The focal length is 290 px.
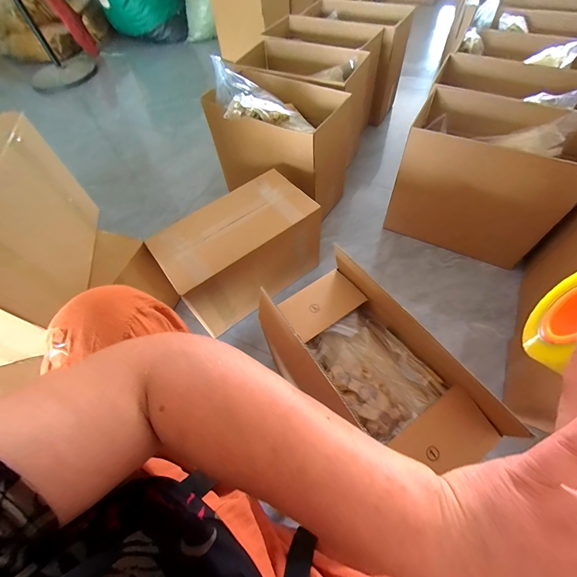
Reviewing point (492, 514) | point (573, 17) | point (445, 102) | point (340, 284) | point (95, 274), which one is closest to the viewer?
point (492, 514)

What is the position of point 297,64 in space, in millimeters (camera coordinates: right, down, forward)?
(36, -946, 1228)

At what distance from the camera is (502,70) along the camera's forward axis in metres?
0.942

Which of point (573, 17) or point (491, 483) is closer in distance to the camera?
point (491, 483)

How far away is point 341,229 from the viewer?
1.097 m

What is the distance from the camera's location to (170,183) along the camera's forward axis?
1.279m

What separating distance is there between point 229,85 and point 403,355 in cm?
96.2

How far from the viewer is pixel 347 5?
125.2 centimetres

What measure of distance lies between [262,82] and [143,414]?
1044 millimetres

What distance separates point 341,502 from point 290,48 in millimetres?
1480

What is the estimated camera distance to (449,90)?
0.841 metres

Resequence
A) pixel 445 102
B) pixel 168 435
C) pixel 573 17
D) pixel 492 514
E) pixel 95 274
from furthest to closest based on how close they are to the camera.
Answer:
pixel 573 17 > pixel 445 102 > pixel 95 274 > pixel 168 435 > pixel 492 514

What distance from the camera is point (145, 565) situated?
192mm

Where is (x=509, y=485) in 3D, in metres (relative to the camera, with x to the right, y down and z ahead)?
(0.122, 0.109, 0.161)

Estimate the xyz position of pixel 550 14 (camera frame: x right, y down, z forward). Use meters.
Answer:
(0.936, -0.977, 1.036)

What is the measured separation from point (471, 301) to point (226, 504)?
2.794 ft

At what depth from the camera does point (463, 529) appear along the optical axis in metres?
0.156

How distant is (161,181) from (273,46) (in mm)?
717

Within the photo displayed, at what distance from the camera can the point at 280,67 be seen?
121.4 cm

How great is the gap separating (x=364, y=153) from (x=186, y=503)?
1762 mm

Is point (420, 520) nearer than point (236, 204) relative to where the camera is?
Yes

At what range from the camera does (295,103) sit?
0.966 m
